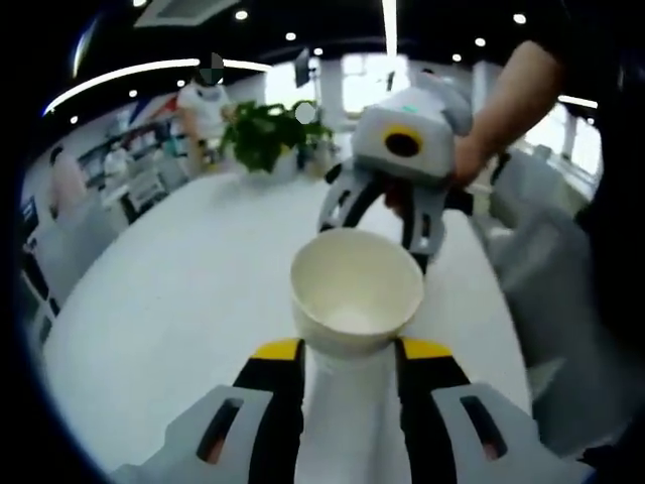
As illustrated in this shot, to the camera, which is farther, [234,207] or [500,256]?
[234,207]

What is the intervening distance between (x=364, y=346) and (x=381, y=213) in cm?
42.4

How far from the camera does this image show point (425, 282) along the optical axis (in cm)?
31.5

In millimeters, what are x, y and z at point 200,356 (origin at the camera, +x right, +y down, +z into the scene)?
(-194, 146, 213)

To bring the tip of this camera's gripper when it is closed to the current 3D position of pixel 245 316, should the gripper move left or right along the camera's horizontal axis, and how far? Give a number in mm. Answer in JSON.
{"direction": "left", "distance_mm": 139}

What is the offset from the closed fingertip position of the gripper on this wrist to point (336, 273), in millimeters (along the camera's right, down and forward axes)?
(-3, -33, 21)

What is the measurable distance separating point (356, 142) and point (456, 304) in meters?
0.259

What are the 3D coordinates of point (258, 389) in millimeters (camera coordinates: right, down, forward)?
(-30, 50, 60)

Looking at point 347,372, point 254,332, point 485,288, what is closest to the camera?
point 347,372

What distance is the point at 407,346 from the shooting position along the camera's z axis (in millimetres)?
96

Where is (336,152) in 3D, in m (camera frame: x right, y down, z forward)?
(-0.031, -0.354, 0.743)

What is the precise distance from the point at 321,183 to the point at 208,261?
0.434m

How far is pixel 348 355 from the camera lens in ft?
0.341

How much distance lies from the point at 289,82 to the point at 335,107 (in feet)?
4.579

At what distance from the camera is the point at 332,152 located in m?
0.720

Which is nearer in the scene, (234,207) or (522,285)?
(522,285)

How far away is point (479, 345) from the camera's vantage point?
8.58 inches

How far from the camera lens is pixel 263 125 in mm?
513

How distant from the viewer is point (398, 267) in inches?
5.47

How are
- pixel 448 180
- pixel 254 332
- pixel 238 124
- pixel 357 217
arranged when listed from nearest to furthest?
pixel 448 180 → pixel 357 217 → pixel 254 332 → pixel 238 124

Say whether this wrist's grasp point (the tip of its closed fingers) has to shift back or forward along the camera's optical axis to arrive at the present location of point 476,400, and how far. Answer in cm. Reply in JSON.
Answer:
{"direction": "back", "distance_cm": 7.5}

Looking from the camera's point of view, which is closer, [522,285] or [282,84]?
[522,285]

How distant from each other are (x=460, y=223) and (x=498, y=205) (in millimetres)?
933

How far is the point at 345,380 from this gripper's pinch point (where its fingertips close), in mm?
123

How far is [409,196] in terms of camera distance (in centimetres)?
18.2

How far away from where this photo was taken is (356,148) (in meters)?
0.146

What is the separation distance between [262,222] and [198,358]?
1.128 ft
